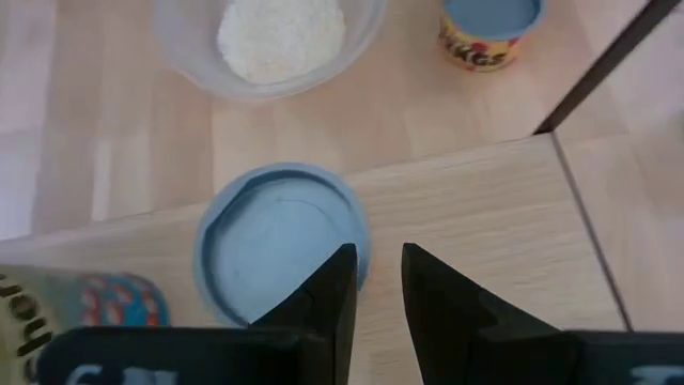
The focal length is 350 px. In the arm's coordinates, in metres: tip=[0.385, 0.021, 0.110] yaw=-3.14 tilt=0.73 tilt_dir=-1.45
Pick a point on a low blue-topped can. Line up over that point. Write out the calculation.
Low blue-topped can: pixel (56, 301)
Where the gripper would land: (380, 283)
Offset right in the picture ≈ -0.112 m
Offset up in the picture ≈ -0.013 m
Picture right, in the arm's axes = (cos(yaw), sin(yaw)) = (cos(-3.14), sin(-3.14)) = (-1.000, -0.002)
Picture up, in the arm's axes = (-sin(yaw), cos(yaw)) = (0.002, -1.000)
Move = offset right × picture right + offset up × picture up = -0.112 × (-1.000, -0.002) + (-0.013) × (0.002, -1.000) = (0.112, 0.013) m
New position = tip + move = (0.385, 0.021) + (0.112, 0.013) = (0.497, 0.034) m
Length of the move = √(0.112² + 0.013²) = 0.113 m
Lined up before the move (within 0.02 m)? 0.113 ≥ 0.02, so no
